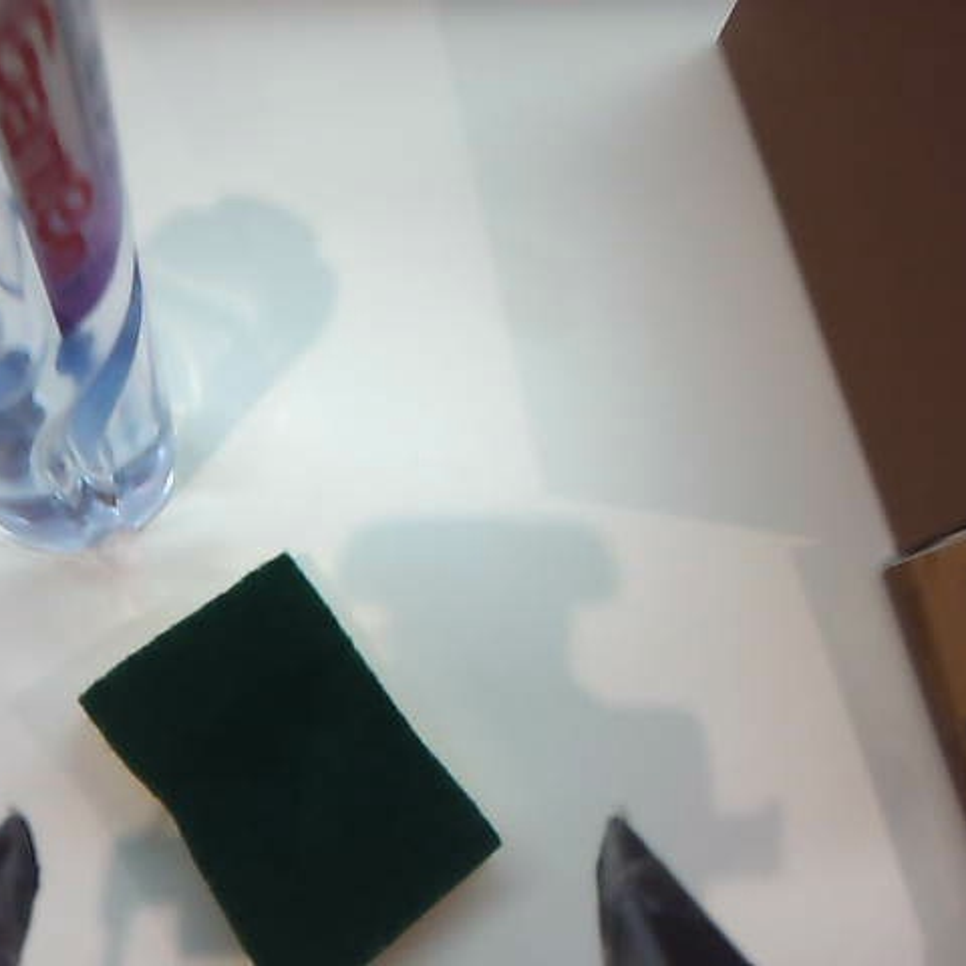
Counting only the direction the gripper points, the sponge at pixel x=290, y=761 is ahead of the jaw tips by 11.5 cm.
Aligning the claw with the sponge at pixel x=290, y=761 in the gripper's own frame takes 2.2 cm to the left and 10.6 cm down.
